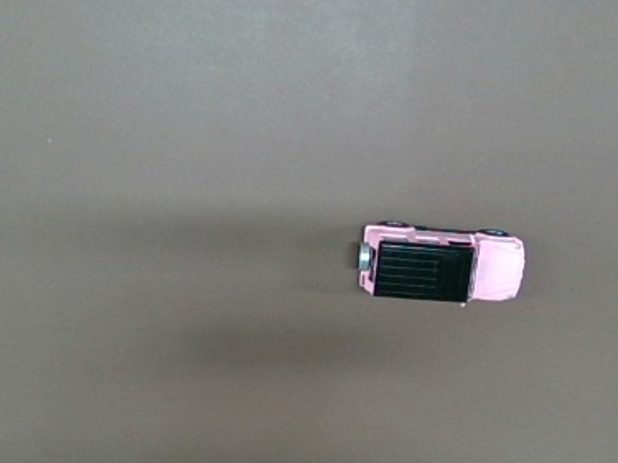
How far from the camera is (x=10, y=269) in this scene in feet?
1.644

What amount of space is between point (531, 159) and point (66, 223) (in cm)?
36.5

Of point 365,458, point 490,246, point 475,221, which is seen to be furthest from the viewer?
point 365,458

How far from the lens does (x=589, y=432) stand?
545mm

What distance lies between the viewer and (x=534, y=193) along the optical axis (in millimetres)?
505

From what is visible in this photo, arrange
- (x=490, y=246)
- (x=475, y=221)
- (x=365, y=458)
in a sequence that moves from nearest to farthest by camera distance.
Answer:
(x=490, y=246) → (x=475, y=221) → (x=365, y=458)

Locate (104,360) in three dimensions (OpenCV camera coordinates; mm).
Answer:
(-167, 105, 518)

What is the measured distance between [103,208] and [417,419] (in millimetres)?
311

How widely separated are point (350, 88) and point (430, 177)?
93mm

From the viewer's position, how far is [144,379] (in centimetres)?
52.2

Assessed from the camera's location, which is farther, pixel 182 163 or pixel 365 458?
pixel 365 458

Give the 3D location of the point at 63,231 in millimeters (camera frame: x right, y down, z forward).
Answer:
(-191, 0, 497)

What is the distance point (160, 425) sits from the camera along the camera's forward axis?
530 mm

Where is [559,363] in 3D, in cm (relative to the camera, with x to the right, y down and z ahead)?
(21.1, 11.1, 53.3)

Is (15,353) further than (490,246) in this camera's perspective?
Yes

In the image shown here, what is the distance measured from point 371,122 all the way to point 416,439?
270 millimetres

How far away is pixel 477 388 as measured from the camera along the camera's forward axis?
0.535 metres

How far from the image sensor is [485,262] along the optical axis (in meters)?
0.475

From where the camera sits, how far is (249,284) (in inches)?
20.09

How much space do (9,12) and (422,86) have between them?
30.7 cm

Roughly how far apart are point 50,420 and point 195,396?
0.124m

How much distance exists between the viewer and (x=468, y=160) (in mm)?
498

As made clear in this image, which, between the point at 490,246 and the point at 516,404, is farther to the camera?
the point at 516,404
